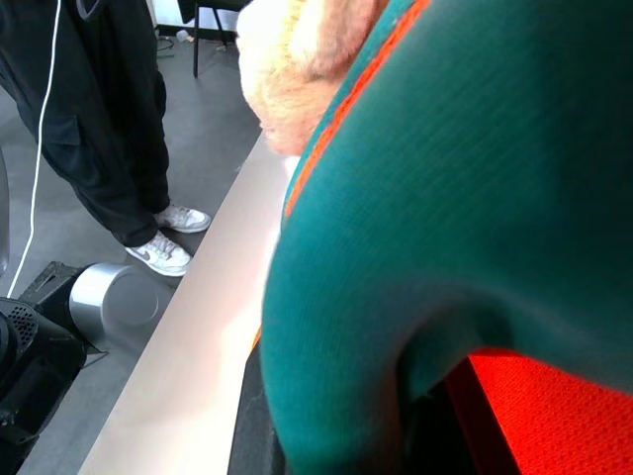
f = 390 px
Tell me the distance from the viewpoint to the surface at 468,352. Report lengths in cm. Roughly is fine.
6 cm.
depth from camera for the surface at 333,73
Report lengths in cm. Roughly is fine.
9 cm.
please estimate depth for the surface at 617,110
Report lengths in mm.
44 mm.
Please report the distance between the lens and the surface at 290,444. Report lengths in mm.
57 mm.
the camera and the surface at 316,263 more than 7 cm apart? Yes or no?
No.
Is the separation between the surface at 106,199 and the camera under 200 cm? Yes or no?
Yes.
